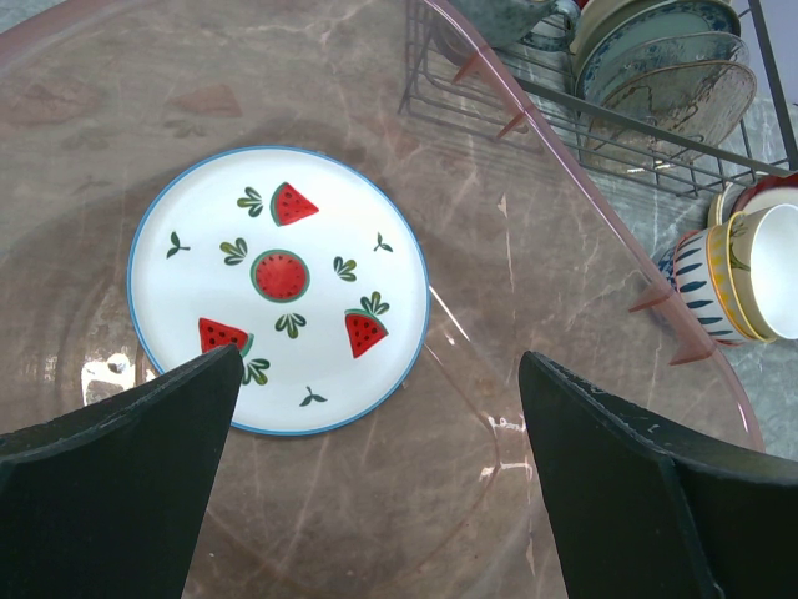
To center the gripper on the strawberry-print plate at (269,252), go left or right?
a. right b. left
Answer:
b. left
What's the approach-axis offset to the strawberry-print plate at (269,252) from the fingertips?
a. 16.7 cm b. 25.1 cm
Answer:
a. 16.7 cm
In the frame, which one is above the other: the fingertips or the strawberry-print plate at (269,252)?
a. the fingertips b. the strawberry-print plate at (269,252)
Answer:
b. the strawberry-print plate at (269,252)
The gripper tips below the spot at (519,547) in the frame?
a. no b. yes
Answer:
a. no
